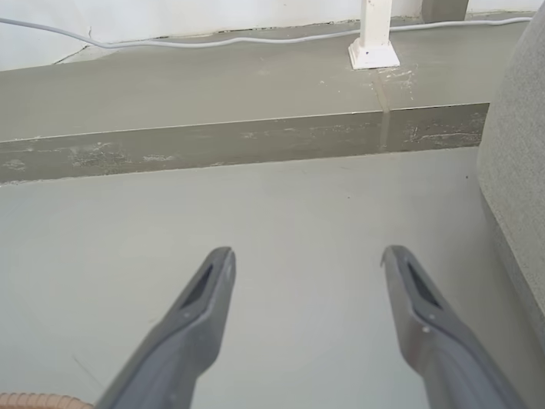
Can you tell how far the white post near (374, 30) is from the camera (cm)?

56.9 centimetres.

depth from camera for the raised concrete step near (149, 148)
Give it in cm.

56.5 centimetres.

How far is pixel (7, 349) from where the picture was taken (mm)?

413 millimetres.

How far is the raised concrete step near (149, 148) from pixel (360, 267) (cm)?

35.0 centimetres.

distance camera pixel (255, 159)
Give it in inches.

22.5 inches.

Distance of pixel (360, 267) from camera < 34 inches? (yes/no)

Yes.

